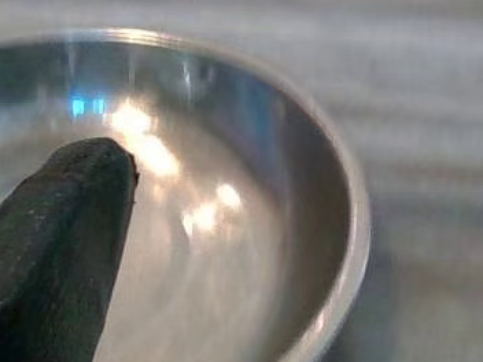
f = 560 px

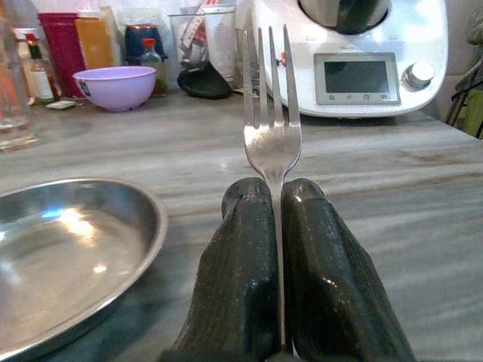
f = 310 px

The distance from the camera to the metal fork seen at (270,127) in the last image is 12.3 cm.
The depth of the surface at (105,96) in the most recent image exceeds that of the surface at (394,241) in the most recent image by 29.2 cm.
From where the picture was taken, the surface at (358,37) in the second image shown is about 45.7 cm away.
